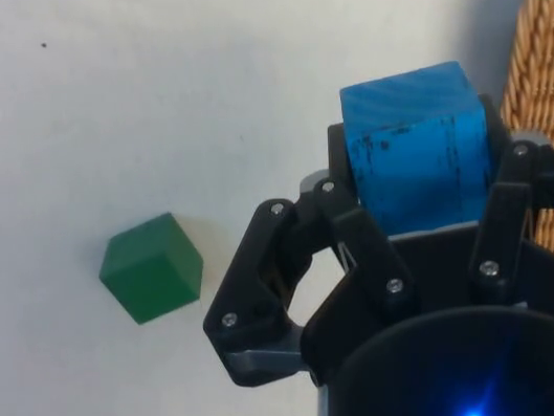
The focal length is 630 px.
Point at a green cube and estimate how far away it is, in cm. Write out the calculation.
Pixel: (152, 268)
Opposite edges: (109, 289), (196, 249)
Span in the image = √((196 - 109)² + (289 - 249)²) = 96 px
True span ≈ 6.9 cm
Depth = focal length × true span / span in the image = 630 × 6.9 / 96 = 45.3 cm
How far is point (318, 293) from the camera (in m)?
0.525
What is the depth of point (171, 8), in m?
0.390
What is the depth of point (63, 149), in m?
0.431
